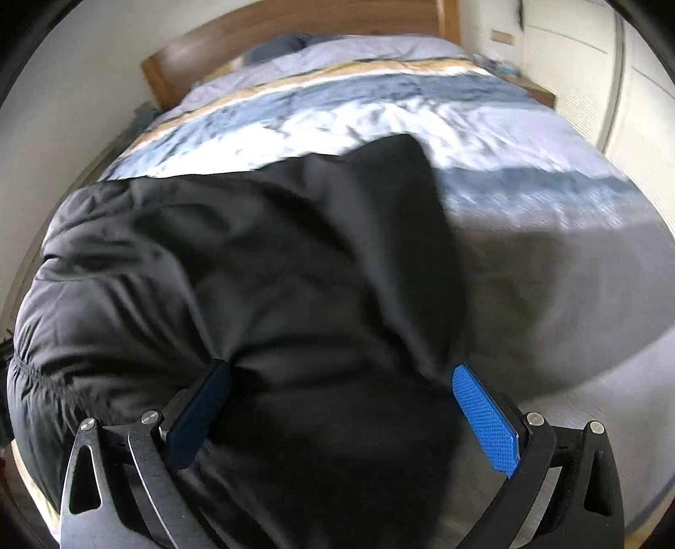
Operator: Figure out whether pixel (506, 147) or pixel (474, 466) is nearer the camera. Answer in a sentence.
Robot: It looks like pixel (474, 466) is nearer.
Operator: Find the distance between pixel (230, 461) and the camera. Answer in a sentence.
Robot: It's about 8.7 centimeters away.
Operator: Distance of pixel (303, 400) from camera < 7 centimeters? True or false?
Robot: False
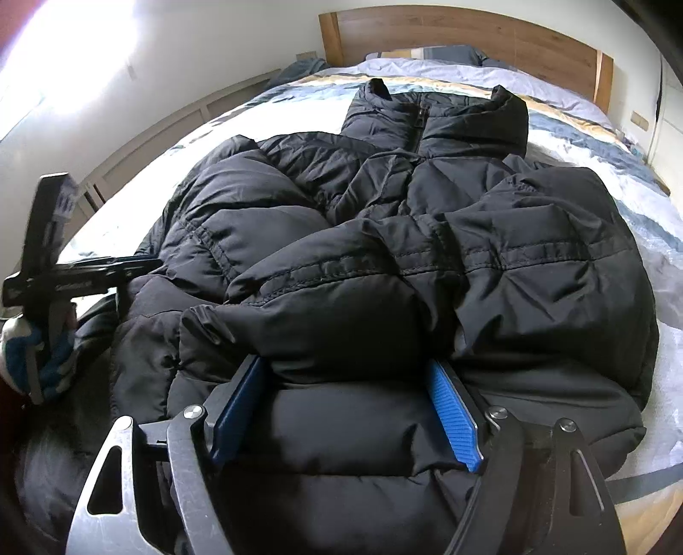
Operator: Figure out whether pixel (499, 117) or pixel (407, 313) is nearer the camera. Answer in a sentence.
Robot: It looks like pixel (407, 313) is nearer.
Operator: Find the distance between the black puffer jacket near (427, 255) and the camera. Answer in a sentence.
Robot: It's about 10.1 centimeters away.
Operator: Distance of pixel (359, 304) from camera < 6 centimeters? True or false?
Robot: False
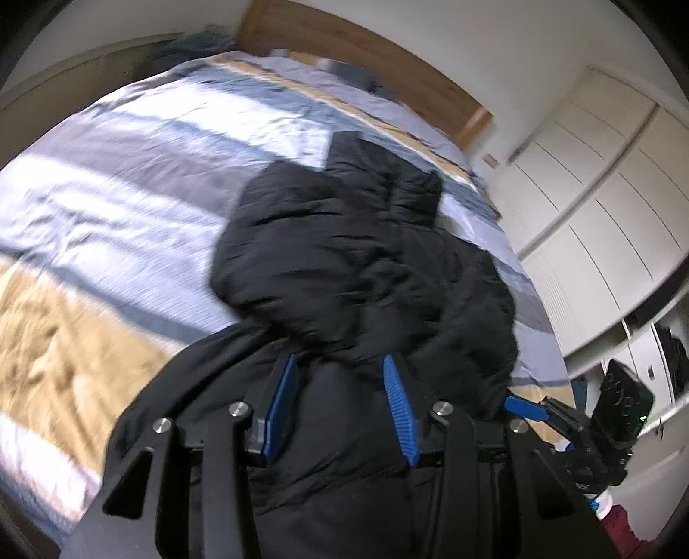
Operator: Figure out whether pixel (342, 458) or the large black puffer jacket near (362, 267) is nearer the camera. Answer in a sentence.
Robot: It looks like pixel (342, 458) is nearer.
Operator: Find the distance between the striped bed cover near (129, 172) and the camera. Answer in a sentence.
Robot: It's about 28.0 centimeters away.
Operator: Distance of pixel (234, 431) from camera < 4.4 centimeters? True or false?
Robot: False
